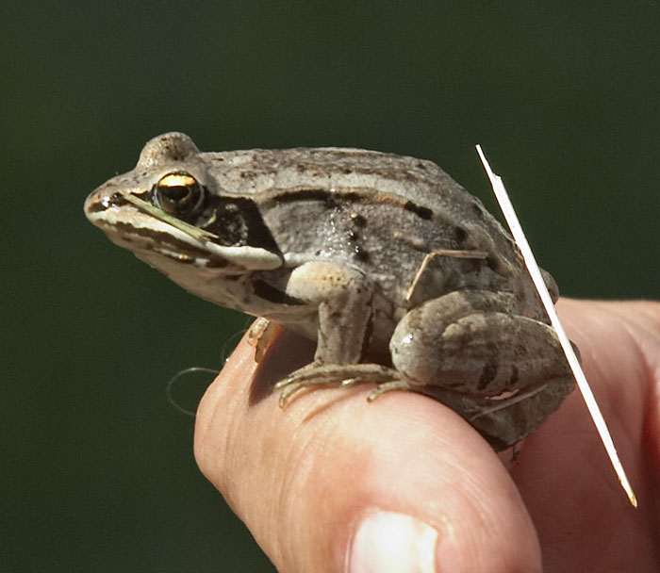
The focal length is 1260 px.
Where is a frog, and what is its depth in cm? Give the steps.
Location: (352, 271)
Edges: (114, 177), (570, 373)
Span in the image = √((570 − 114)² + (373 − 177)²) = 496 px
True span ≈ 4.7 cm
Depth = focal length × true span / span in the image = 1260 × 4.7 / 496 = 11.9 cm
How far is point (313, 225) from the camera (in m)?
0.120
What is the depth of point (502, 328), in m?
0.119
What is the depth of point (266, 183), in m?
0.121
